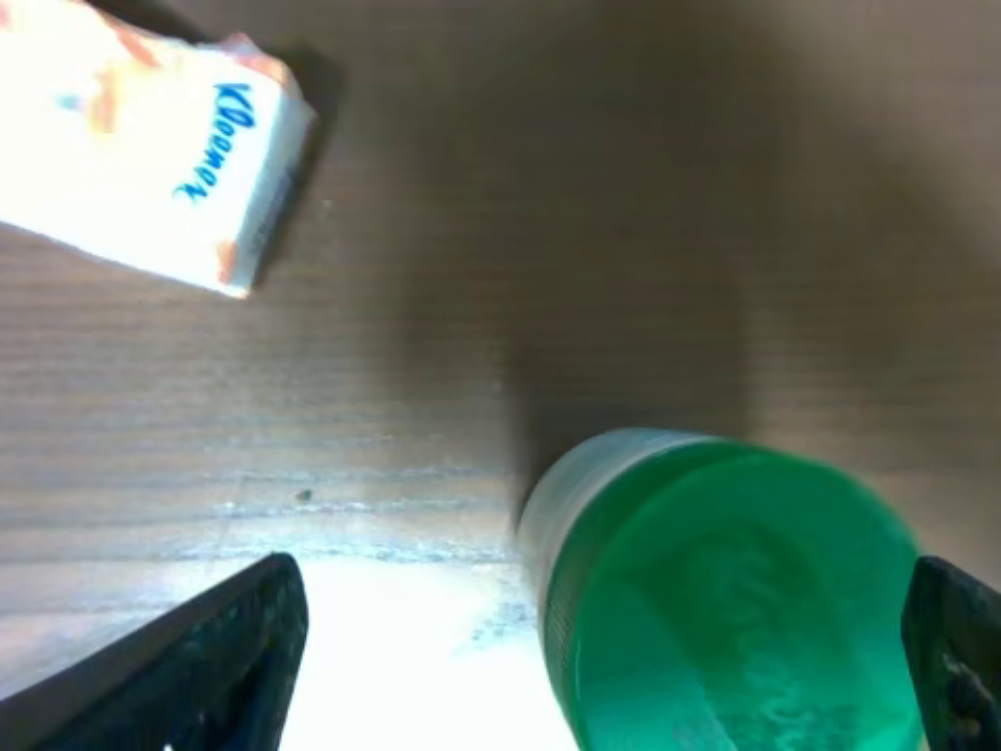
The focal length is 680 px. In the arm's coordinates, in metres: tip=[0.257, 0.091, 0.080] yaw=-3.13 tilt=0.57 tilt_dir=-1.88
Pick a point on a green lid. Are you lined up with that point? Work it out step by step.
Green lid: pixel (726, 583)
Going straight down, the gripper lands at: (593, 615)
Offset right in the picture ~ 0.020 m
Offset up in the picture ~ 0.005 m
Picture right, in the arm's axes = (cos(yaw), sin(yaw)) = (cos(-3.13), sin(-3.13)) = (-1.000, -0.012)
Picture up, in the arm's axes = (-sin(yaw), cos(yaw)) = (0.012, -1.000)
Move = offset right * picture right + offset up * picture up = 0.020 * (-1.000, -0.012) + 0.005 * (0.012, -1.000) = (-0.020, -0.005) m
Goal = tip + move = (0.257, 0.091) + (-0.020, -0.005) = (0.237, 0.086) m
Distance to move = sqrt((-0.020)**2 + (-0.005)**2) = 0.021 m
Lined up (within 0.02 m)? 0.021 >= 0.02, so no
